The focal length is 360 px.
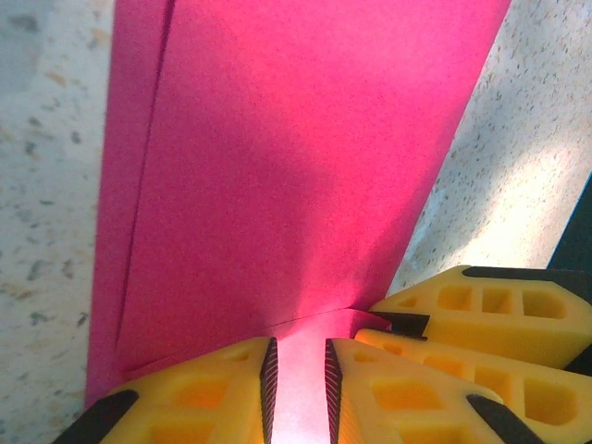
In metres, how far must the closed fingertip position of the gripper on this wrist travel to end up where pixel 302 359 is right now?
0.015

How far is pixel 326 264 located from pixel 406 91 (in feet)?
0.162

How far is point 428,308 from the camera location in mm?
114

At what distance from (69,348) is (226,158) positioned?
0.040m

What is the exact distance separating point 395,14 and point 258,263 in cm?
6.2

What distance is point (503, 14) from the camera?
11.2cm

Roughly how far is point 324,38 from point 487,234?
17.0 centimetres

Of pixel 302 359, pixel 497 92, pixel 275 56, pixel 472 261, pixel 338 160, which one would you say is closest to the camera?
pixel 275 56

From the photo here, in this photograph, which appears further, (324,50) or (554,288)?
(554,288)

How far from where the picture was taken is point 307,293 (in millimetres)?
96

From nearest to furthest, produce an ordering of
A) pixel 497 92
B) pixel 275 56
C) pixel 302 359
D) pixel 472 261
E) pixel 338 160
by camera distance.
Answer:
1. pixel 275 56
2. pixel 338 160
3. pixel 302 359
4. pixel 497 92
5. pixel 472 261

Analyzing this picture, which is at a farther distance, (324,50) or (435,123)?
(435,123)

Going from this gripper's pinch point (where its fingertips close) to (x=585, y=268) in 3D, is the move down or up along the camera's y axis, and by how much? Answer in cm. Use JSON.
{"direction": "down", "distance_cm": 2.9}

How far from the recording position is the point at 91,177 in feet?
0.162

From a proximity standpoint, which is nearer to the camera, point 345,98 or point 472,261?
point 345,98

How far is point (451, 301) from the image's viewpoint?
0.121 metres

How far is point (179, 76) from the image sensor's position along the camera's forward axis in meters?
0.052

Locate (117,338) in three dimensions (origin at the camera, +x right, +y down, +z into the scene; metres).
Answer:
(-0.031, 0.020, 0.062)

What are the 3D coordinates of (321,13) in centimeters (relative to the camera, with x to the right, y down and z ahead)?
(0.5, -3.8, 6.5)

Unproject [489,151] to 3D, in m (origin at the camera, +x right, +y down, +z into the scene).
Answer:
(0.082, -0.030, 0.151)

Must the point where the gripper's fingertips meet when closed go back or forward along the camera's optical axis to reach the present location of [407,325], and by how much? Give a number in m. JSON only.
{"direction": "forward", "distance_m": 0.023}

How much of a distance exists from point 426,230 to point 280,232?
7.8cm

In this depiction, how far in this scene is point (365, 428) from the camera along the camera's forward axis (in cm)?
5.3

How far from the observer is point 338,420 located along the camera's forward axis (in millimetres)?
76

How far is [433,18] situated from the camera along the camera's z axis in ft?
0.288

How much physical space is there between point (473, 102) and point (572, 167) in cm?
24.7

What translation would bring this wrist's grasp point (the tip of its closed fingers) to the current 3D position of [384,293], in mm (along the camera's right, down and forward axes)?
(30, -9, 35)
